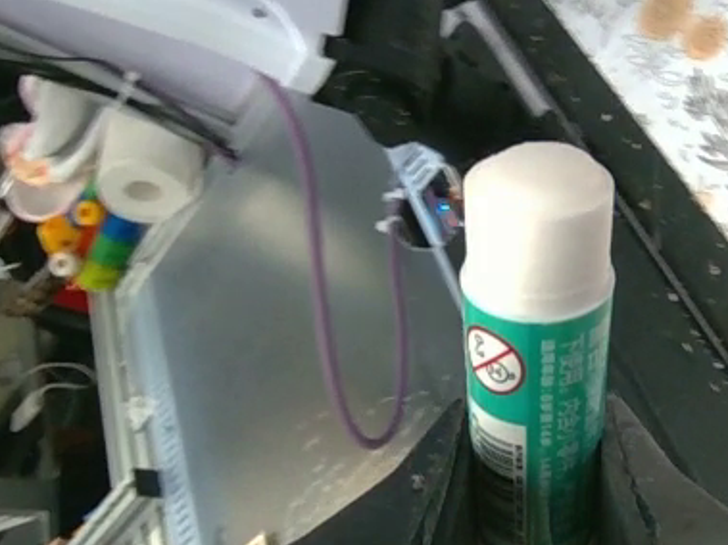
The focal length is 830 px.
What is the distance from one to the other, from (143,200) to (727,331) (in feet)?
2.204

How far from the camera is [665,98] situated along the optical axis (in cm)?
47.9

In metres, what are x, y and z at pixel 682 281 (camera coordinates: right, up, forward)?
(0.177, -0.004, 0.441)

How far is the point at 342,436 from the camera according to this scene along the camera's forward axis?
0.629 metres

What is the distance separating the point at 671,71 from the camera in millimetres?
481

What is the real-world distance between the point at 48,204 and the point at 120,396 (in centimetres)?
32.4

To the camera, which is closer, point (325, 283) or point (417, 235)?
point (417, 235)

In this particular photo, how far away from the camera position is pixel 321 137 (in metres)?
0.765

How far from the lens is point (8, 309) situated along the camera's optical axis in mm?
1747

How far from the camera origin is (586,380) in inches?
4.09

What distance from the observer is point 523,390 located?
10.4cm

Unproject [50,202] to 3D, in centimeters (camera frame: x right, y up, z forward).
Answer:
(-37.7, 8.4, 113.4)

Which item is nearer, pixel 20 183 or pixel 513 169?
pixel 513 169

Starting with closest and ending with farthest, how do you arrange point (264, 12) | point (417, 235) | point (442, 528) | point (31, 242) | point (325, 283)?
point (442, 528)
point (264, 12)
point (417, 235)
point (325, 283)
point (31, 242)

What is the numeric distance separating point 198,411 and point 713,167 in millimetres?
530

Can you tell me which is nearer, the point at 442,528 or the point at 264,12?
the point at 442,528

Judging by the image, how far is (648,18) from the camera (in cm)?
50.7

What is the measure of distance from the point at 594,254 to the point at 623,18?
48.0cm

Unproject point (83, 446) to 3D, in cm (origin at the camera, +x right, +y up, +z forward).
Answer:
(-76.7, -49.3, 252.1)

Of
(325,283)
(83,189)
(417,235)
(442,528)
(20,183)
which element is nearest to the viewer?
(442,528)

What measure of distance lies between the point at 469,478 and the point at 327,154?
25.50 inches

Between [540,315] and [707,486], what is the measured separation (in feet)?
1.135

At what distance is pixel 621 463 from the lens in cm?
10.4
